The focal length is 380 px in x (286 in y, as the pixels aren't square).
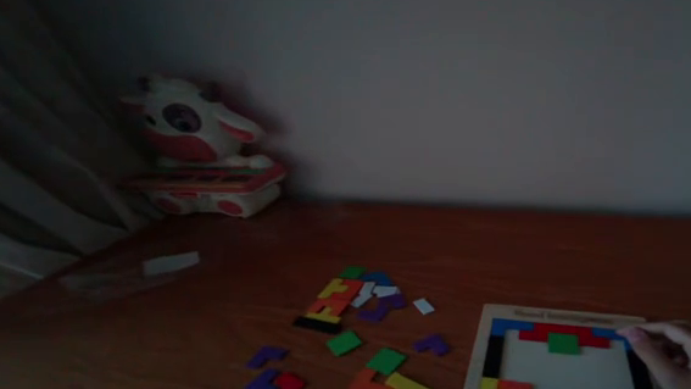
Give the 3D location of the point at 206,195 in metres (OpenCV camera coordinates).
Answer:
(-0.234, 0.007, 0.773)

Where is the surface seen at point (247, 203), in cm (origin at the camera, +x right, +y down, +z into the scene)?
(-16.5, 2.6, 75.3)

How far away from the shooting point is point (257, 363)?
41.0cm

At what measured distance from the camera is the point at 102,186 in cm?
76.3

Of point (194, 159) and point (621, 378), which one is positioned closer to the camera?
point (621, 378)

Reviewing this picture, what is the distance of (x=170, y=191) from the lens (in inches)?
31.72

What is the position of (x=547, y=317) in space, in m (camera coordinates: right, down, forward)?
(0.215, 0.176, 0.354)

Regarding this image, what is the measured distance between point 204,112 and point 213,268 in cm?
34.6

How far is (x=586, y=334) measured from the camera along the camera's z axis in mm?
318

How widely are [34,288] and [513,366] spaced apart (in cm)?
69.4

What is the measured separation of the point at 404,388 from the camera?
0.322 m

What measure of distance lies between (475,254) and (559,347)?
0.203 metres

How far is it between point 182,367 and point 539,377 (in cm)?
37.2

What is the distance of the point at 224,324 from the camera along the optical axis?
19.23 inches

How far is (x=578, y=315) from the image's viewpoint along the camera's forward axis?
0.343 metres

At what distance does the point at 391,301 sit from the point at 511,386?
194 millimetres

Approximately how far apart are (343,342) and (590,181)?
594 millimetres

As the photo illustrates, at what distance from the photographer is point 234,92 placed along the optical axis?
73.9cm

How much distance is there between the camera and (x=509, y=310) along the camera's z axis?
1.245 ft
